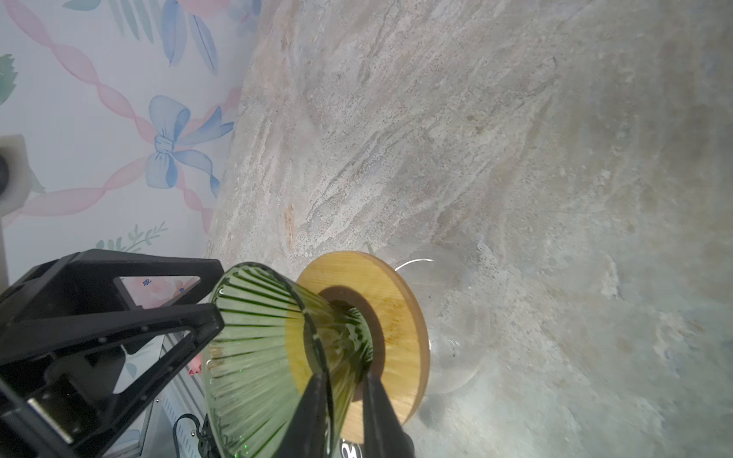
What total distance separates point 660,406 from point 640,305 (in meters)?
0.06

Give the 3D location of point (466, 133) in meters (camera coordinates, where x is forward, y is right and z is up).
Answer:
(0.263, 0.086, 0.078)

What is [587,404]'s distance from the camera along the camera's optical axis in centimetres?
20.8

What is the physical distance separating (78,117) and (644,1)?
1.981 ft

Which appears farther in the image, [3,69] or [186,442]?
[186,442]

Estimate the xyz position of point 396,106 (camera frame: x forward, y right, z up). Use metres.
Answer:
(0.304, 0.029, 0.119)

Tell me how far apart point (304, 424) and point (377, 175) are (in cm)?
26.2

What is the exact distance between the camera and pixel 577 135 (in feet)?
0.72

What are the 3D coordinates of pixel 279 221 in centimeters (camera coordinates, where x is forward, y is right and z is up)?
(39.6, -12.2, 1.0)

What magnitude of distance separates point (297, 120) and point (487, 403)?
0.36m

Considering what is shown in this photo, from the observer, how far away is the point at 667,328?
0.626 ft

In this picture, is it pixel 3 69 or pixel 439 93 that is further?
pixel 3 69

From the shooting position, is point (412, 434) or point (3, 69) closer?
point (412, 434)

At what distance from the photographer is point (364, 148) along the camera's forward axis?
0.32 m

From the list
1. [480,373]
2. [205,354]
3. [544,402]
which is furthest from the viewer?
[480,373]

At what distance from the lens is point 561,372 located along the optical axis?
217 mm

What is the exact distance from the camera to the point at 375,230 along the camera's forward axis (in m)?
0.31

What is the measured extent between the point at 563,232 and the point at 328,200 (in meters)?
0.23

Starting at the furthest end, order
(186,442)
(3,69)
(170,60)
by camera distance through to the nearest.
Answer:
(186,442)
(170,60)
(3,69)

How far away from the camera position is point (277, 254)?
39.3 cm

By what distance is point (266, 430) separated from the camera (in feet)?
0.47

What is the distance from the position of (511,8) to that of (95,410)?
367 mm

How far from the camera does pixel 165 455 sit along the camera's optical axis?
53.0cm
